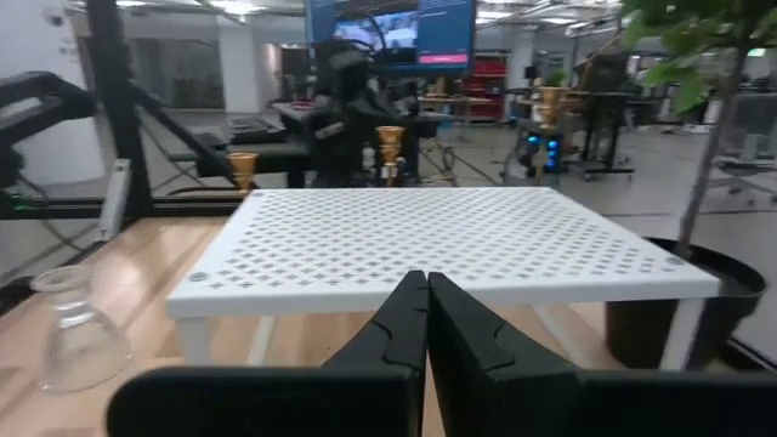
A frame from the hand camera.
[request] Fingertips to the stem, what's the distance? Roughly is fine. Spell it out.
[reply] fourteen inches
